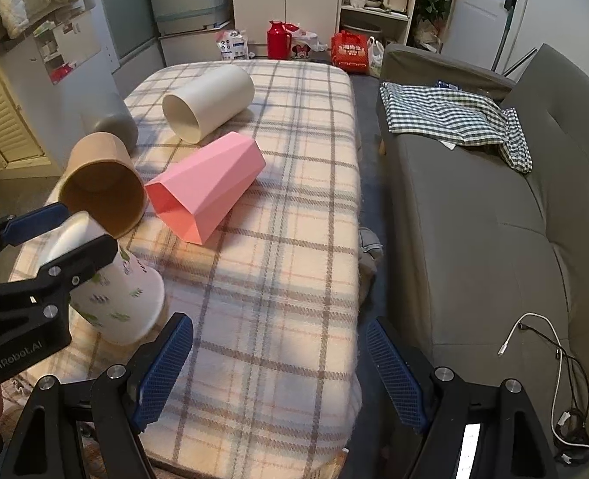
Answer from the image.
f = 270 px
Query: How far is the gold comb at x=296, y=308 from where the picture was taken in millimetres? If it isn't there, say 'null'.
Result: null
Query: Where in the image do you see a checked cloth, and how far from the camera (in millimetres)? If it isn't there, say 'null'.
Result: x=451, y=114, 663 millimetres
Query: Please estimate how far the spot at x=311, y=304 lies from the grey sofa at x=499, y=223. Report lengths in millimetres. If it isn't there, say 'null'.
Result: Roughly 573 millimetres.
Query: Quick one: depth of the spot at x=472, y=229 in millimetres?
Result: Roughly 489 millimetres.
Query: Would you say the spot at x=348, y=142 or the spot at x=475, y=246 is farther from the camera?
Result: The spot at x=475, y=246.
